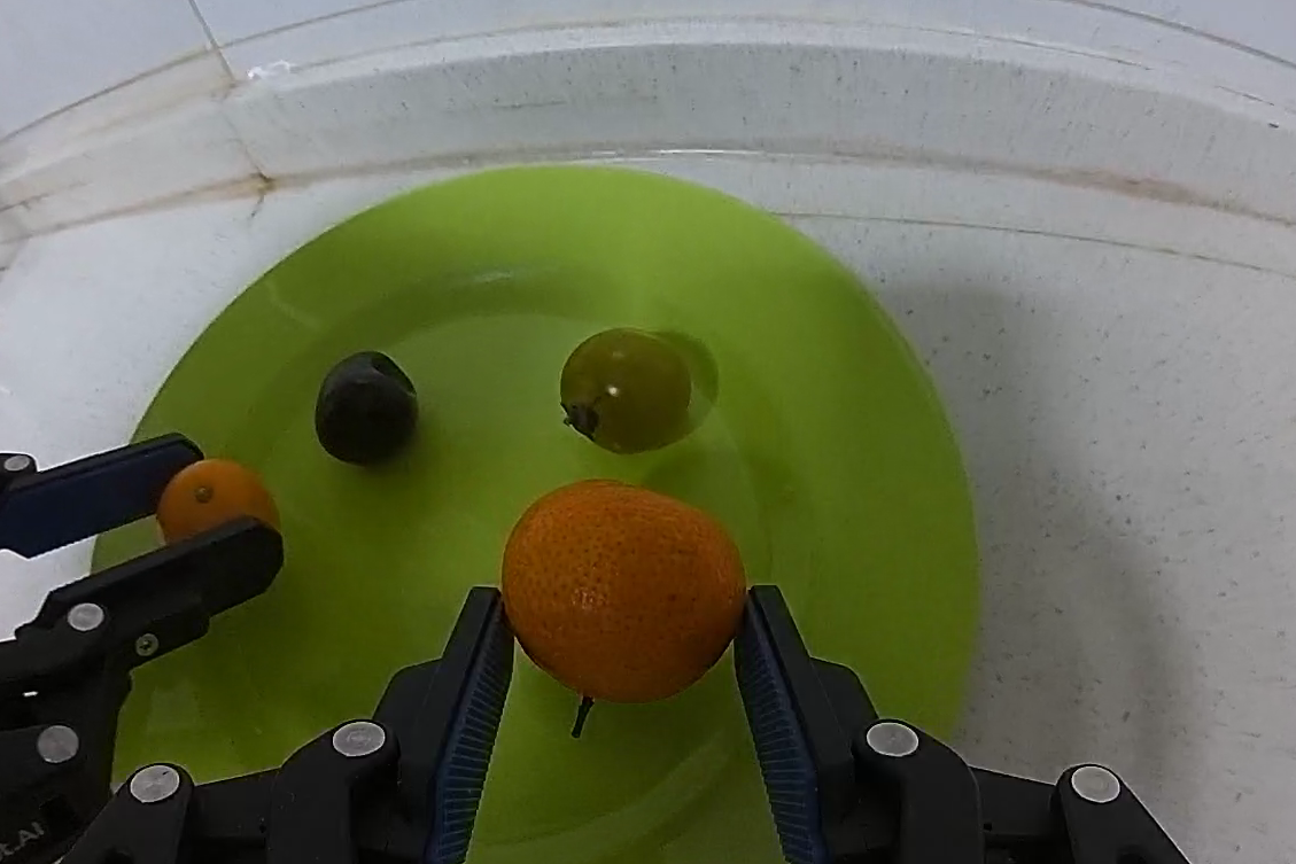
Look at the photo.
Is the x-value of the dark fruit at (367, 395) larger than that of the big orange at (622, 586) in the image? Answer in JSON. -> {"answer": "no"}
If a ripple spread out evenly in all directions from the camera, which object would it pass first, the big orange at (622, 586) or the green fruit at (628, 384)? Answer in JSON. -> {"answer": "the big orange"}
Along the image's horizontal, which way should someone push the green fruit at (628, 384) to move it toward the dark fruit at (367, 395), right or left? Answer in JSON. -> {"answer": "left"}
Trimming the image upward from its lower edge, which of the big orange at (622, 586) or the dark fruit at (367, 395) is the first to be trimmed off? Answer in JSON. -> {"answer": "the big orange"}
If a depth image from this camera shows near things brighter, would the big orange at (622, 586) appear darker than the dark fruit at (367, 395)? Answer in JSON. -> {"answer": "no"}
